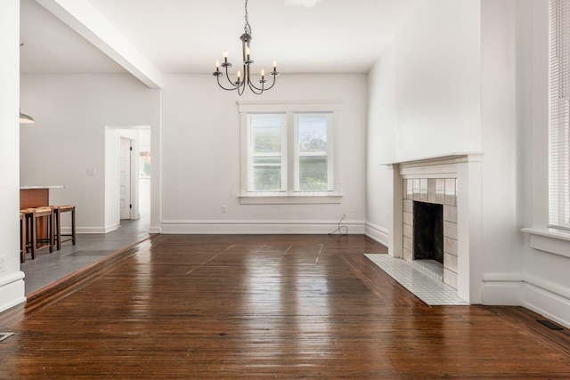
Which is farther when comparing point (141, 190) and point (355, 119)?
point (141, 190)

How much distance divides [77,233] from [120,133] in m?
2.80

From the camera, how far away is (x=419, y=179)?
3.58 m

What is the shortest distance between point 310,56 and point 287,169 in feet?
6.56

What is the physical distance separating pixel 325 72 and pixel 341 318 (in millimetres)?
4843

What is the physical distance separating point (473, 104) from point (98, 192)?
242 inches

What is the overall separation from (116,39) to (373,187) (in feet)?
14.4

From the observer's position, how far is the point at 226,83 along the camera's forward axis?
20.1ft

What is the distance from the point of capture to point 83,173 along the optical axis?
6.18 m

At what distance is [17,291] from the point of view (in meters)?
2.60

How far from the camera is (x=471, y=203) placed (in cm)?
256

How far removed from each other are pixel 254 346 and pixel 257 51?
436cm

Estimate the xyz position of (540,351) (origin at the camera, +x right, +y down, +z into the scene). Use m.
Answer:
(1.42, 0.90, 1.84)

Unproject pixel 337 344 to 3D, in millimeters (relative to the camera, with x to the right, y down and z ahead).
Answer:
(306, 909, 1944)

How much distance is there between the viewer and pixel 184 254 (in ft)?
14.6

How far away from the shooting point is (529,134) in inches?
98.3

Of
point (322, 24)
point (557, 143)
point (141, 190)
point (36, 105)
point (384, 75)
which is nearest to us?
point (557, 143)

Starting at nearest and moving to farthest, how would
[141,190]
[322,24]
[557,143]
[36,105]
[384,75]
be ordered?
[557,143], [322,24], [384,75], [36,105], [141,190]

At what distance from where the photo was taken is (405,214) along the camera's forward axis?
13.2 ft

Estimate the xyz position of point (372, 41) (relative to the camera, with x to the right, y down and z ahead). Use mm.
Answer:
(1263, -2141, 4770)

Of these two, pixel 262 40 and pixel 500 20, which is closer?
pixel 500 20

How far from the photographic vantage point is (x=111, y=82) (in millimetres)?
6109

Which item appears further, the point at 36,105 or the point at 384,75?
the point at 36,105
